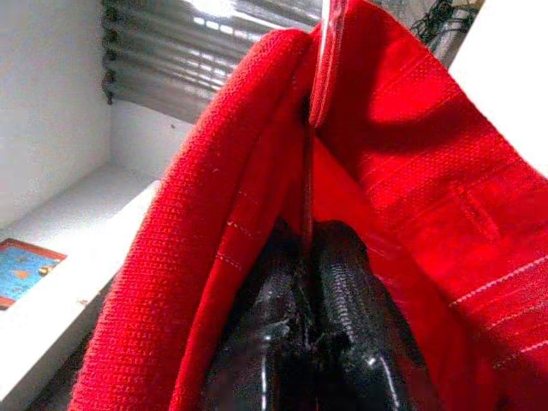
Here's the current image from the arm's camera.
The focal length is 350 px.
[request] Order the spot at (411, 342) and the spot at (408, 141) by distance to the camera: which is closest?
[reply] spot at (411, 342)
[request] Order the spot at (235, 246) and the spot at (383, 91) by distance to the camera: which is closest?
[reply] spot at (235, 246)
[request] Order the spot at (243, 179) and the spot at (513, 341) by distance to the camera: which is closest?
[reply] spot at (243, 179)
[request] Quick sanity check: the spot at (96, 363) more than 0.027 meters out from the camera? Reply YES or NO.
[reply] YES
